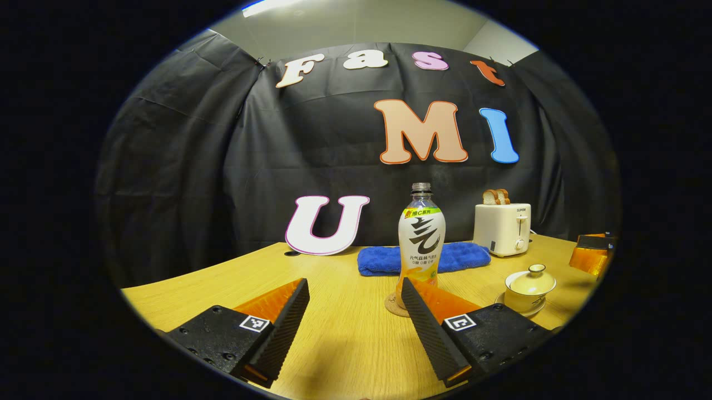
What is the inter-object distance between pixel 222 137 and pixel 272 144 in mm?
300

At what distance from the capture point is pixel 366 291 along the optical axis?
1.128ft

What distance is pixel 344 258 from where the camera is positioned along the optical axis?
1.939ft

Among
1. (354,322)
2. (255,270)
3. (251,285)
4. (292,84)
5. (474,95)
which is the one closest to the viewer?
(354,322)

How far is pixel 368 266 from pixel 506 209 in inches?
19.52

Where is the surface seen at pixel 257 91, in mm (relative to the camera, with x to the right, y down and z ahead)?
(-644, -818, 801)

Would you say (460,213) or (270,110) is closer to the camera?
(460,213)

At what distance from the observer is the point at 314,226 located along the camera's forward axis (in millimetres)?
823

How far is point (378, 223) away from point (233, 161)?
2.802 feet

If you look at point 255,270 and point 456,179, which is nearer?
point 255,270

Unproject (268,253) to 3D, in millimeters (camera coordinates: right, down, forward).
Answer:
(-354, 232, 620)

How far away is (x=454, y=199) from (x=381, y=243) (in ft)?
1.40

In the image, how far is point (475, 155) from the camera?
69.9 cm

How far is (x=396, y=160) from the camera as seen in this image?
75.7cm

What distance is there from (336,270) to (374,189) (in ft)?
1.53

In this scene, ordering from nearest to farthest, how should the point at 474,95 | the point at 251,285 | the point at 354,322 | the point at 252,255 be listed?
the point at 354,322 → the point at 251,285 → the point at 252,255 → the point at 474,95

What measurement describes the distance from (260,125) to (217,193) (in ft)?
1.62

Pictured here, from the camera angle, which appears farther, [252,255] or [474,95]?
[474,95]

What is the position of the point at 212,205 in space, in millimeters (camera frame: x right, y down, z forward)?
(-708, 16, 662)

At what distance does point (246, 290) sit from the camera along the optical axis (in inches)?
12.08

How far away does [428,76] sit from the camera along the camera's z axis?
692mm

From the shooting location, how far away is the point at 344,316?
0.832 feet

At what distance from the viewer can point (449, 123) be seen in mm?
698
